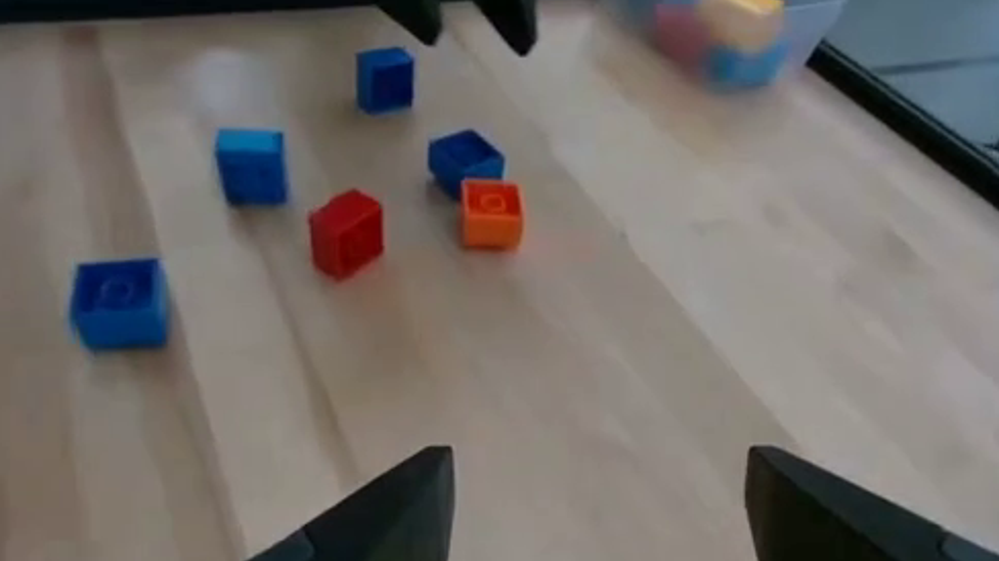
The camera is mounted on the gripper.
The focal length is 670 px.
The orange cube near 490,197 doesn't move. Which way, right or left, does the blue block near 117,293 need to travel in the image to reach it? -> right
On screen, must the orange cube near 490,197 move down or up to reach the blue block near 117,293? -> down
Which way across the photo must the blue block near 117,293 be dragged so that it reaches the red block near 344,222? Answer right or left. -> right
